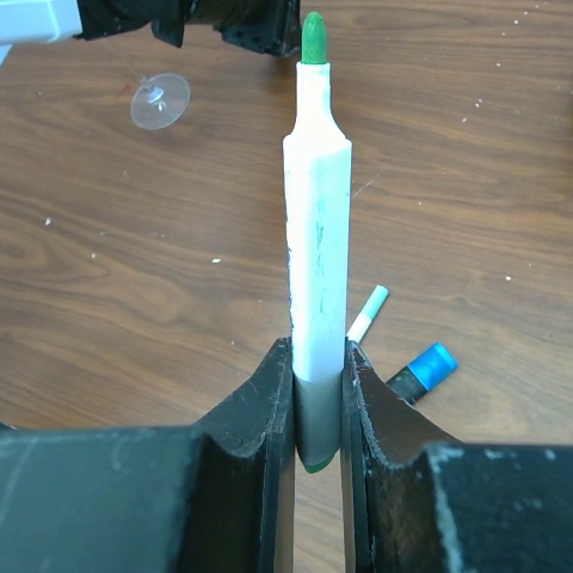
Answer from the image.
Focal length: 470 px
<question>Assuming the bare green nib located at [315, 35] and the blue cap located at [435, 364] were identical in real size, which would cover fewer pixels, the bare green nib or the blue cap located at [435, 364]?</question>
<answer>The blue cap</answer>
<question>Is the x-value of the blue cap located at [435, 364] larger than that of the bare green nib in the image?</question>
<answer>Yes</answer>
<question>To find the bare green nib in the image after spotting the blue cap located at [435, 364], should I look right or left?</question>
<answer>Left</answer>
